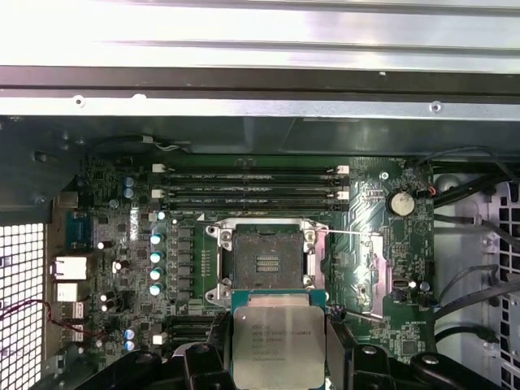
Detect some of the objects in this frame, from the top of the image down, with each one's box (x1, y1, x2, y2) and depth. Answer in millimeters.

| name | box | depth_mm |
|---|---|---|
| black cable | [87, 134, 186, 154] | 244 |
| black cable | [415, 146, 520, 184] | 261 |
| green computer motherboard | [63, 153, 435, 369] | 269 |
| black cable | [434, 172, 507, 208] | 285 |
| black cable | [434, 214, 520, 251] | 273 |
| black cable | [438, 265, 499, 303] | 288 |
| black cable | [434, 280, 520, 321] | 211 |
| red black wire | [0, 299, 106, 337] | 234 |
| black cable | [425, 318, 438, 353] | 267 |
| black cable | [435, 325, 499, 344] | 282 |

